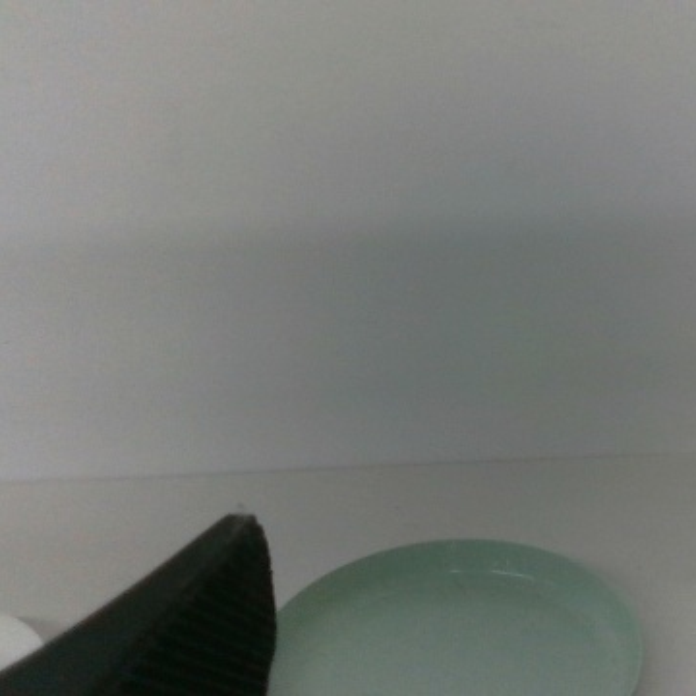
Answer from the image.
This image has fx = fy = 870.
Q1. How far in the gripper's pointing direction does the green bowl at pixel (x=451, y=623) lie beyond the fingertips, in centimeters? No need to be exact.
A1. Approximately 29 cm.

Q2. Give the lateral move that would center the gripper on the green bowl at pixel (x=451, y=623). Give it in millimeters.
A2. It comes to 27 mm left.

